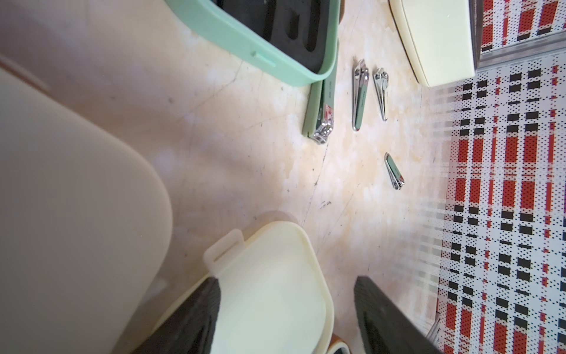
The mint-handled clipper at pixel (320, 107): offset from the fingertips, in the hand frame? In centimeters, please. right by 2.5 centimeters, then up by 6.5 centimeters, then forward by 8.2 centimeters
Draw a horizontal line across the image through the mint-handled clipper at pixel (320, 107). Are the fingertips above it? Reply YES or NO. NO
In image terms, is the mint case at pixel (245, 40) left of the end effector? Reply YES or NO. YES
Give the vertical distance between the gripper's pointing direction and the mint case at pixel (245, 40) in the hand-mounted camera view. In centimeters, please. up by 9.8 centimeters
